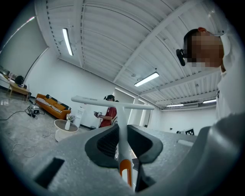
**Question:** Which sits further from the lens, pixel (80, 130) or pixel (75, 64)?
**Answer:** pixel (75, 64)

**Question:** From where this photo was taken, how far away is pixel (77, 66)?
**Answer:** 8.3 feet

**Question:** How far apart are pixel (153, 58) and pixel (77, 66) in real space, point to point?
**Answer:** 12.2 feet

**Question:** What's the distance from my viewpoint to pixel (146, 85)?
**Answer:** 9.5 feet

